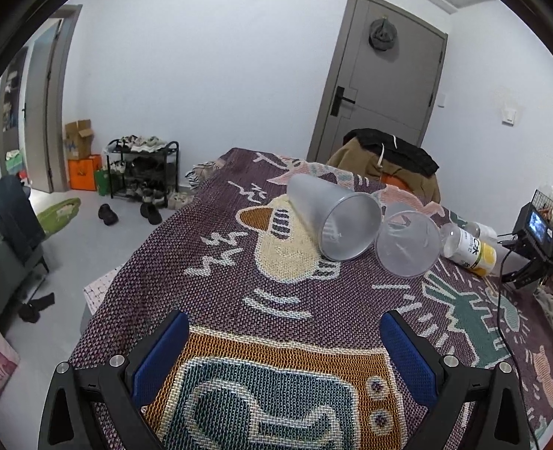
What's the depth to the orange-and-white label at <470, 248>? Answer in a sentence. In camera coordinates, the orange-and-white label at <470, 248> has a depth of 291 millimeters.
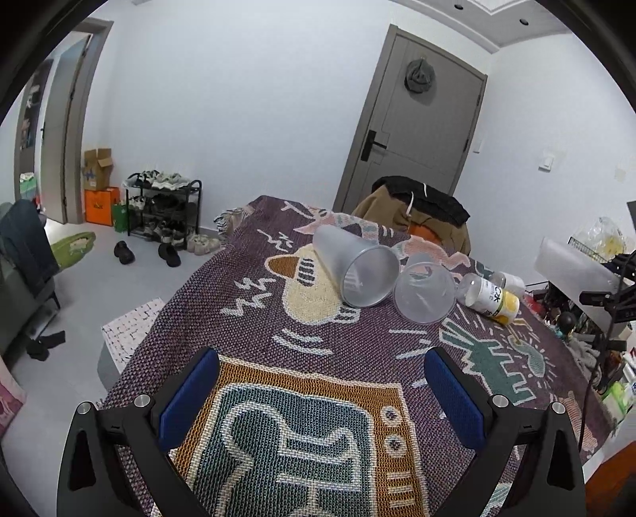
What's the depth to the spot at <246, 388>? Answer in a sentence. In camera coordinates, the spot at <246, 388> has a depth of 171 millimeters.
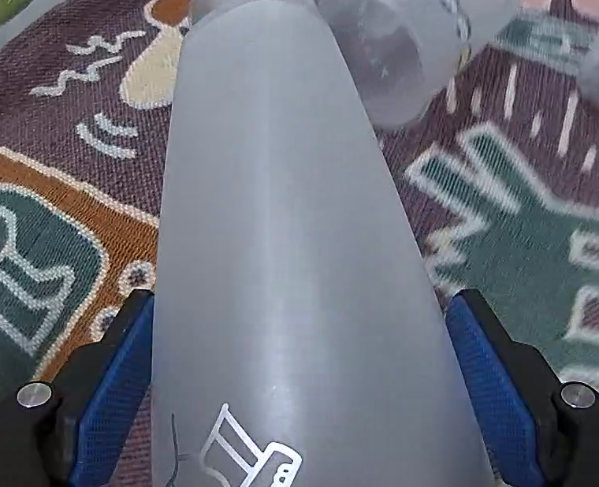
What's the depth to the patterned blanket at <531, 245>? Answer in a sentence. In camera coordinates, the patterned blanket at <531, 245> has a depth of 242 millimeters.
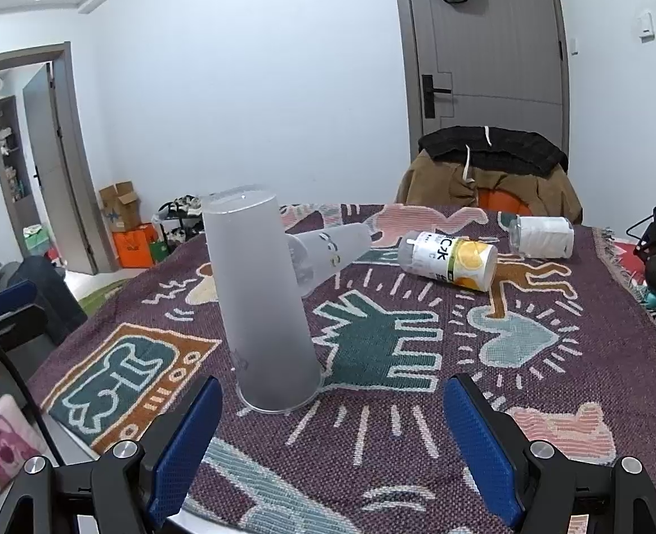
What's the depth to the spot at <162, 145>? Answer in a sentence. In camera coordinates, the spot at <162, 145> has a depth of 2166 millimeters.
